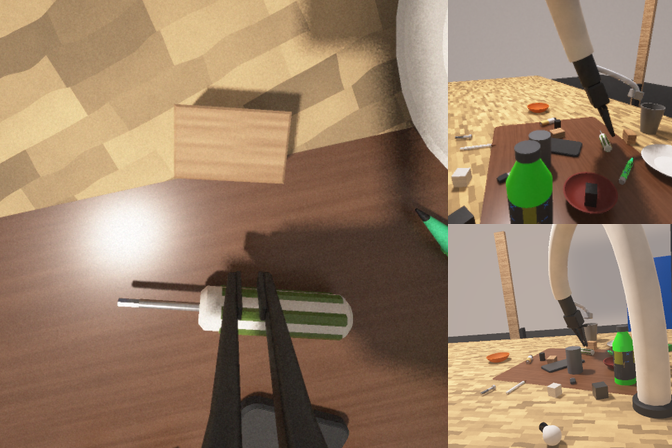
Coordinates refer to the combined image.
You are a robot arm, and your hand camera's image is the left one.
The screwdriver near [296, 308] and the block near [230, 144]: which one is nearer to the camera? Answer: The block is the nearer one.
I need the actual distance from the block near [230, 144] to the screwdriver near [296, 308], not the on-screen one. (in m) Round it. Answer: Just about 0.08 metres.
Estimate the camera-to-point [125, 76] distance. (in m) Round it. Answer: Roughly 0.11 metres.
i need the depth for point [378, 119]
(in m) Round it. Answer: About 0.12 metres.
